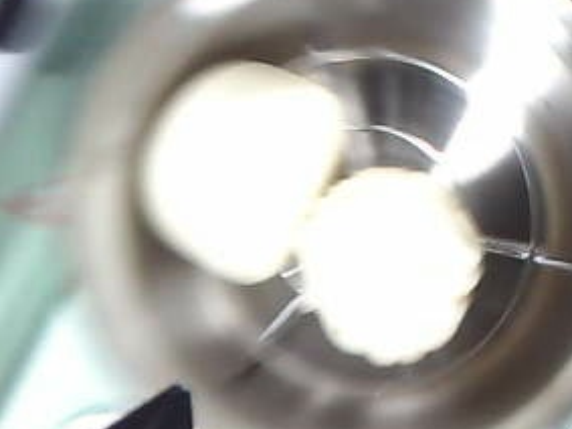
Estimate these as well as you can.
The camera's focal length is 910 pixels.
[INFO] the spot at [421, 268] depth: 25 cm.
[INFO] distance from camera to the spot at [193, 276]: 28 cm.
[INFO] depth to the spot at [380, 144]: 29 cm.
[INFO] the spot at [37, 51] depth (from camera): 27 cm.
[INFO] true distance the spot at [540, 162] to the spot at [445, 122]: 4 cm.
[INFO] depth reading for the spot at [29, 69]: 27 cm.
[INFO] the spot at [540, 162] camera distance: 26 cm.
